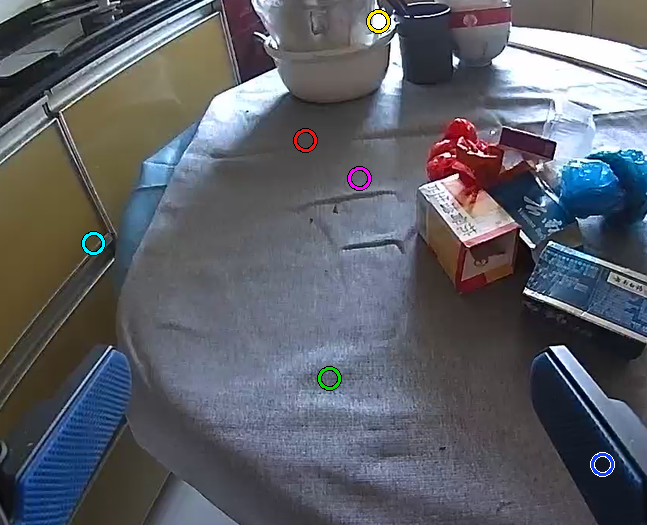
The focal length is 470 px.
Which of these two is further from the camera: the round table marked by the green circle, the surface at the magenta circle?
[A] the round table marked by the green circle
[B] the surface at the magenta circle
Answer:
B
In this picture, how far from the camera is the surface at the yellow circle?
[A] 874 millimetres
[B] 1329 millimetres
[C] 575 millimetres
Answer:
C
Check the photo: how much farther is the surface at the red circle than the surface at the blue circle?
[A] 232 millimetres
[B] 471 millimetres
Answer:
B
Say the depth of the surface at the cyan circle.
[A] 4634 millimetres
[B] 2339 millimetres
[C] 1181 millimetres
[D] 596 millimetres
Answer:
D
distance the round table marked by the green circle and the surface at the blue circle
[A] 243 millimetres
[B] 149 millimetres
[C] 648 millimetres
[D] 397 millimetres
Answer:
A
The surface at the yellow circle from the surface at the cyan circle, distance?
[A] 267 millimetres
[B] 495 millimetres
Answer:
B
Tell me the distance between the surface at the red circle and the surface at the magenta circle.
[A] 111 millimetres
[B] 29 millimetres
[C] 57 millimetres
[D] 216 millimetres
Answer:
A
